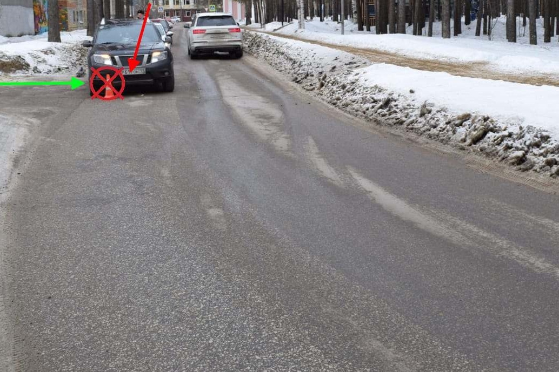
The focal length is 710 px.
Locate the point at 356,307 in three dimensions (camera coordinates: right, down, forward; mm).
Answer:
(474, 748, 4349)

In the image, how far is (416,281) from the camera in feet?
15.7

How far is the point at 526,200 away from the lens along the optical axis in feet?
22.7

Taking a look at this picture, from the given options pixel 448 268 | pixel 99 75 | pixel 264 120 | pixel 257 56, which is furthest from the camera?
pixel 257 56

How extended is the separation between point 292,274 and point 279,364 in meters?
1.32

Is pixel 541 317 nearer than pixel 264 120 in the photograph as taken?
Yes

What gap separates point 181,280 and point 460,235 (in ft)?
7.68

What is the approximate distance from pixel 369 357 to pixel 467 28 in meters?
61.6

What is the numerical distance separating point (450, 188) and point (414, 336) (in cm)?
369

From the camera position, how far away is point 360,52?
23872 mm

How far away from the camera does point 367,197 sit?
699 centimetres

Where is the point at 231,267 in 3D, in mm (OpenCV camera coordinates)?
(-343, 585, 5083)

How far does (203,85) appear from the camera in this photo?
1773 cm

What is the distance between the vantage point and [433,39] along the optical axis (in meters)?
30.4

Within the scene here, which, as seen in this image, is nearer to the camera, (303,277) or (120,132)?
(303,277)

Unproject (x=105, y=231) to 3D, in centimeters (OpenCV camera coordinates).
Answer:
(-146, 39, 597)

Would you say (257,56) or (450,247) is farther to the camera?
(257,56)

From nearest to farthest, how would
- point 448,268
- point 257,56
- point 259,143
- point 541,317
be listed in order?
1. point 541,317
2. point 448,268
3. point 259,143
4. point 257,56

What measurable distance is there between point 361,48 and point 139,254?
897 inches

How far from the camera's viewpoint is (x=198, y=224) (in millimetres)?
6136

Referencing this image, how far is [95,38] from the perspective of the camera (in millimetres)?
17206

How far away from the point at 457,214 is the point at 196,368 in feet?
11.5

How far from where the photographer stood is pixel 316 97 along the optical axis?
1530 centimetres
